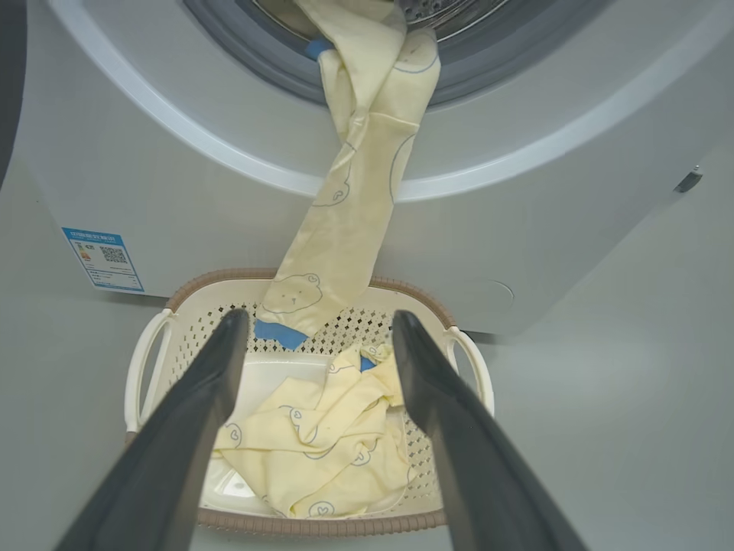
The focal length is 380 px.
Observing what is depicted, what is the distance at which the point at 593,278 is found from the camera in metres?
0.706

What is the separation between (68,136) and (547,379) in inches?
24.67

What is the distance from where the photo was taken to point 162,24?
0.242m

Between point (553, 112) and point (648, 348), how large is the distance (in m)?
0.496

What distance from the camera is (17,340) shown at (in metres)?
0.426

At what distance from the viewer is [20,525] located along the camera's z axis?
32.7 centimetres

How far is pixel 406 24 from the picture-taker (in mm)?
280

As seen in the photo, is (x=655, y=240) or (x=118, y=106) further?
(x=655, y=240)

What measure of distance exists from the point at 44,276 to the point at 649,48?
0.705 meters

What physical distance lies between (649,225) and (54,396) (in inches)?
42.42

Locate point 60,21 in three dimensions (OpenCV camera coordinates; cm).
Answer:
(-20.5, -17.2, 21.8)

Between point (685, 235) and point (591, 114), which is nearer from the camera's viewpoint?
point (591, 114)

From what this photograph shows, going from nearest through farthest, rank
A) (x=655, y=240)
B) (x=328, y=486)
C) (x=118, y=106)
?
(x=118, y=106)
(x=328, y=486)
(x=655, y=240)

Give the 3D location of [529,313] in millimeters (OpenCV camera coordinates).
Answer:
(209, 49, 520)

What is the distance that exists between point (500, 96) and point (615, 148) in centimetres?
10.4

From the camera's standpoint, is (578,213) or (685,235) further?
(685,235)

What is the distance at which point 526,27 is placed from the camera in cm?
26.5

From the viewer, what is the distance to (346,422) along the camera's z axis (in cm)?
39.9

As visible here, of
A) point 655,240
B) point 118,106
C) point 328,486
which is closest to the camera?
point 118,106

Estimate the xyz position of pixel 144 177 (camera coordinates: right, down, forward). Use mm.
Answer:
(-204, -91, 321)

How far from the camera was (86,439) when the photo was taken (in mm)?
387

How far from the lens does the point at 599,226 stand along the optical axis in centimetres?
39.2

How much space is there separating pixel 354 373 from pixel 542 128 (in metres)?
0.313
